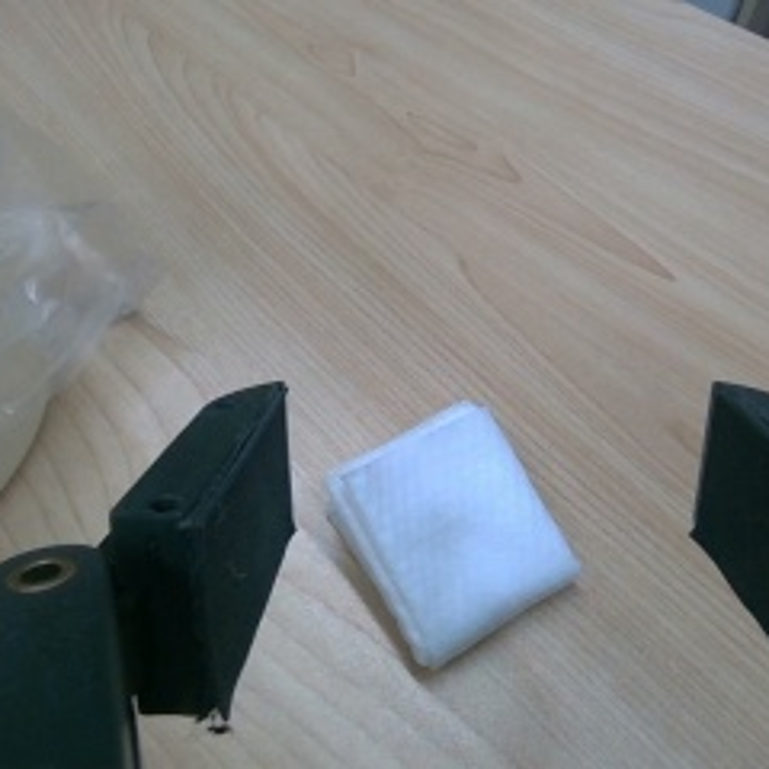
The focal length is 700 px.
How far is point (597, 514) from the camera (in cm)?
19.1
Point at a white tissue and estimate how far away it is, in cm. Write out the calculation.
Pixel: (440, 520)
Edges: (395, 439), (504, 623)
Span in the image = √((504 - 395)² + (623 - 439)²) = 214 px
Real span ≈ 5.0 cm
Depth = focal length × real span / span in the image = 700 × 5.0 / 214 = 16.4 cm
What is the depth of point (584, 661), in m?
0.167
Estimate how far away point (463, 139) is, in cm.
28.9
